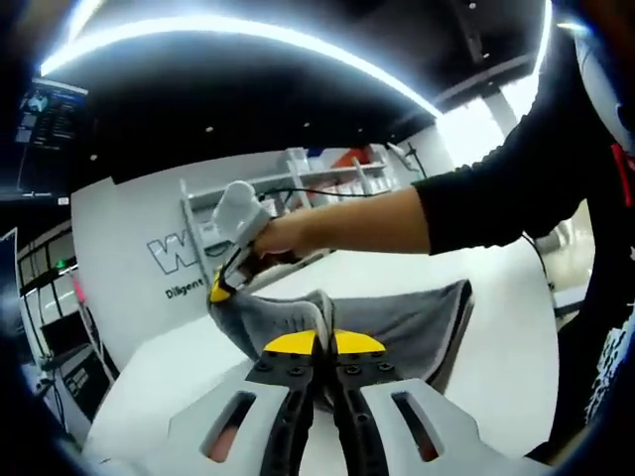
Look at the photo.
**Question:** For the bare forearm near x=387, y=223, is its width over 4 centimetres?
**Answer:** yes

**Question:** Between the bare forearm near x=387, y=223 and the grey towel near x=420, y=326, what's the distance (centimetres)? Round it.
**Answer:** approx 14 centimetres

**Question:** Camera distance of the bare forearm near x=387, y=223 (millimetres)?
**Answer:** Its depth is about 257 millimetres.

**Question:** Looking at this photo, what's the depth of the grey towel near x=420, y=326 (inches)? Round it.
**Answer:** Looks like 9 inches.

